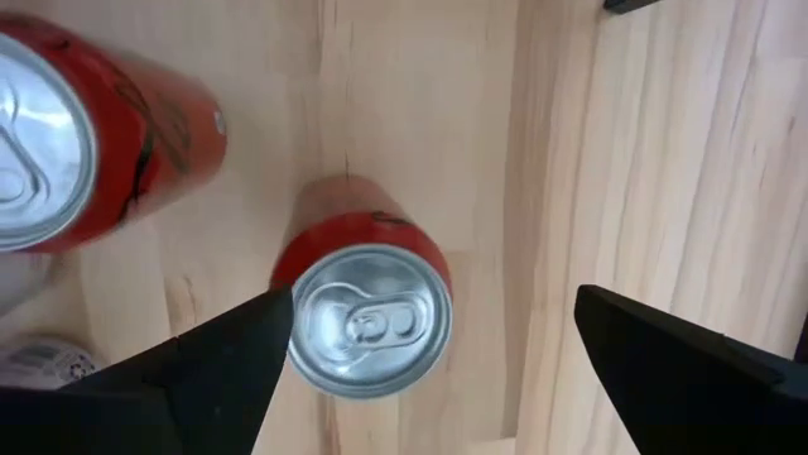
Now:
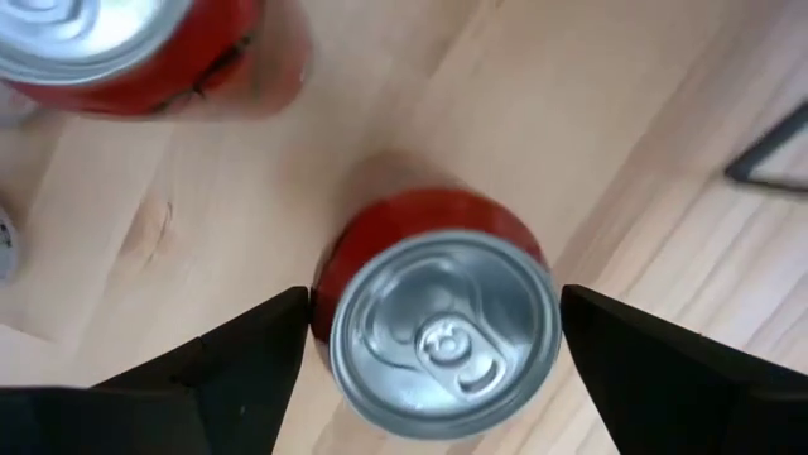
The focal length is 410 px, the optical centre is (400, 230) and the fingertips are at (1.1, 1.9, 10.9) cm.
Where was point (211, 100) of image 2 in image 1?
[153, 192]
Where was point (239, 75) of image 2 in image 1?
[160, 166]
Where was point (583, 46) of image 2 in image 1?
out of view
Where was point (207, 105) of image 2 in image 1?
[153, 197]
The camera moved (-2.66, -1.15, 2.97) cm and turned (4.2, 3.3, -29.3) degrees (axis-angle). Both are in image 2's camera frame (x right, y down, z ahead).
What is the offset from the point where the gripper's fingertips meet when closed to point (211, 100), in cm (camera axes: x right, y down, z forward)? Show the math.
In image 1: (153, 192)
Lens distortion: small
Corrected for the turn = (153, 192) rotated by (-4.2, -3.3, 29.3) degrees = (169, 96)
Disparity in x = 169 - 211 = -42 px
Pixels from centre = 169 - 400 = -231 px
Depth = (focal length * move right - pixels from centre * move ahead) / disparity = (410 * (-2.66) - (-231) * 2.97) / (-42) = (-1090.6 - (-686.07)) / (-42) = -404.53 / (-42) = 9.6 cm
Right of the camera = (x - centre x) * depth / focal length = (211 - 400) * 9.6 / 410 = -4.4 cm
Down from the camera = (y - centre y) * depth / focal length = (100 - 230) * 9.6 / 410 = -3.0 cm
From the fingertips = (right, down, depth) - fingertips = (-4.4, -3.0, 9.6) - (1.1, 1.9, 10.9) = (-5.5, -4.9, -1.3) cm
Between the fingers? no
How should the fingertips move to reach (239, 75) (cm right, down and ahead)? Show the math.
In image 1: (160, 166)
Lens distortion: small
Corrected for the turn = (160, 166) rotated by (-4.2, -3.3, 29.3) degrees = (189, 77)
Disparity in x = 189 - 239 = -50 px
Pixels from centre = 189 - 400 = -211 px
Depth = (focal length * move right - pixels from centre * move ahead) / disparity = (410 * (-2.66) - (-211) * 2.97) / (-50) = (-1090.6 - (-626.67)) / (-50) = -463.93 / (-50) = 9.3 cm
Right of the camera = (x - centre x) * depth / focal length = (239 - 400) * 9.3 / 410 = -3.7 cm
Down from the camera = (y - centre y) * depth / focal length = (75 - 230) * 9.3 / 410 = -3.5 cm
From the fingertips = (right, down, depth) - fingertips = (-3.7, -3.5, 9.3) - (1.1, 1.9, 10.9) = (-4.8, -5.4, -1.6) cm
Between the fingers? no
